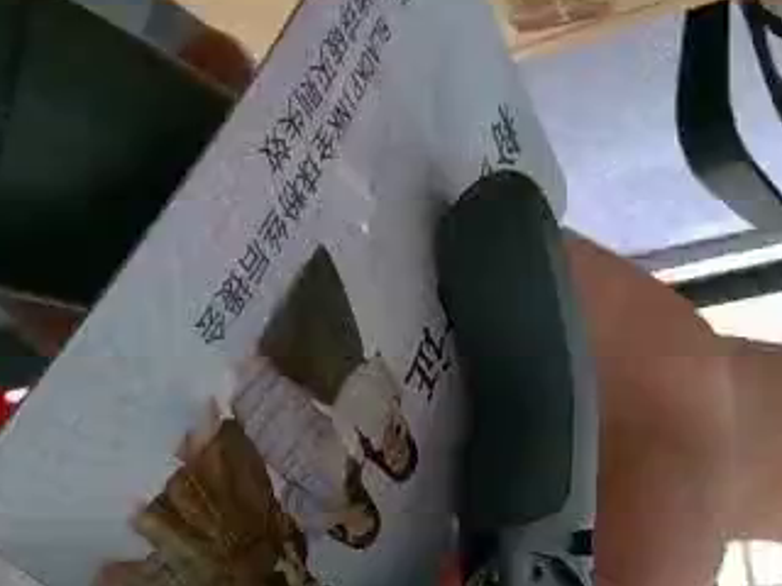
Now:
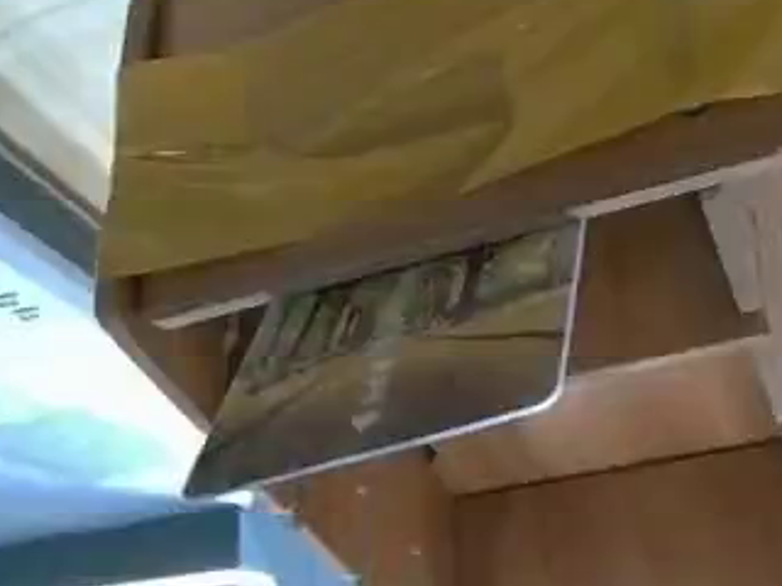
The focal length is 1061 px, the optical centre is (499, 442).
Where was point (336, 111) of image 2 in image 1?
out of view
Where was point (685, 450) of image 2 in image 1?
out of view
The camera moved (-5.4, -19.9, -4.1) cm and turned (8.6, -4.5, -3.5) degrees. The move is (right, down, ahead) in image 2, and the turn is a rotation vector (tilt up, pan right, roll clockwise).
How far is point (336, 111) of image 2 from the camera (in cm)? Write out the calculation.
In image 1: out of view, so can't triangulate
Depth ≈ 17.1 cm
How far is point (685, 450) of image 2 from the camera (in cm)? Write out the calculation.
In image 1: out of view, so can't triangulate
Depth ≈ 26.2 cm
